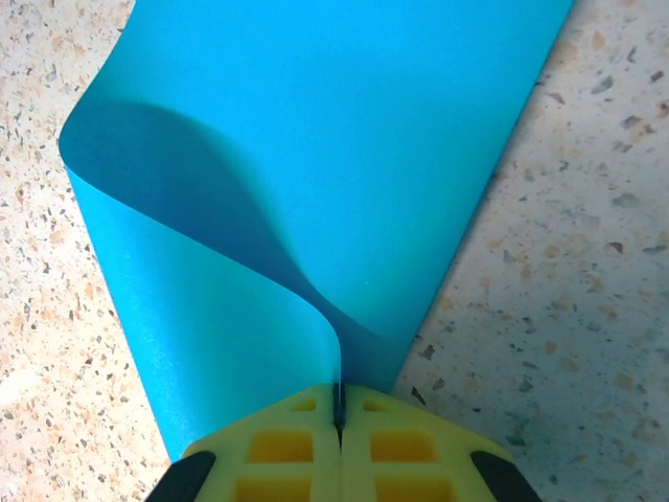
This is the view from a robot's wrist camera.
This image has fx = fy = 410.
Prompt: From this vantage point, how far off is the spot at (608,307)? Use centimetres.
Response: 7

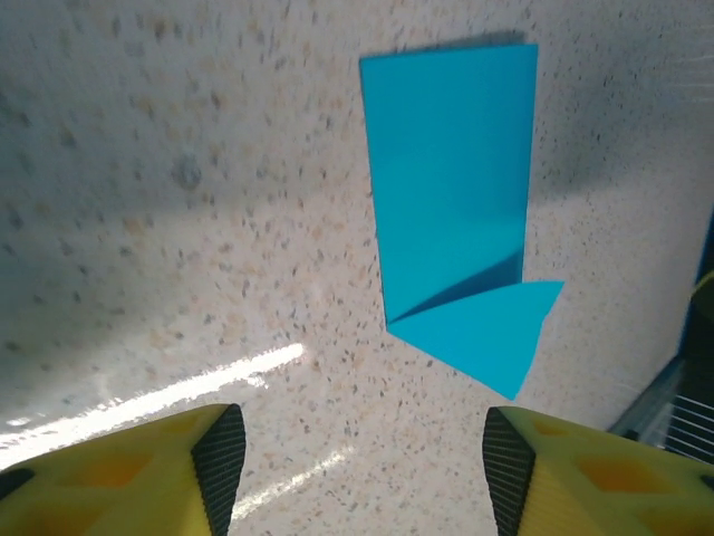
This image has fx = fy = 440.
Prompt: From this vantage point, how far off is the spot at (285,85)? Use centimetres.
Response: 12

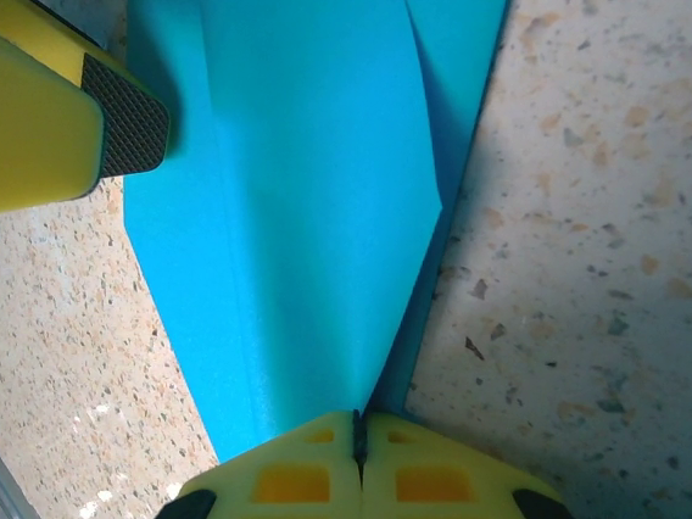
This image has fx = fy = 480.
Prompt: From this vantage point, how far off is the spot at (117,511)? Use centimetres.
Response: 19

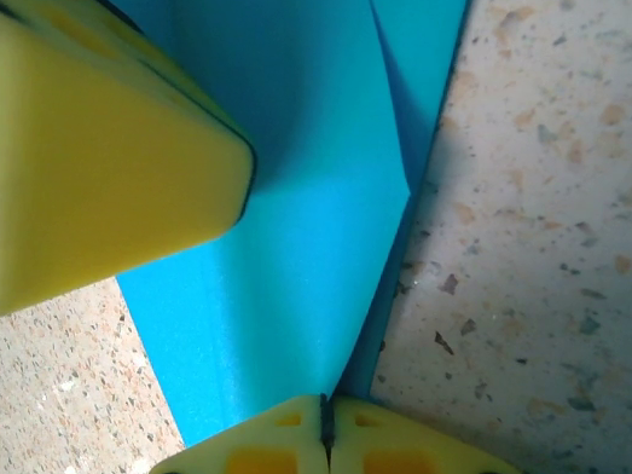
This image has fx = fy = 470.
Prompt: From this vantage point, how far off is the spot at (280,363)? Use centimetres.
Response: 10

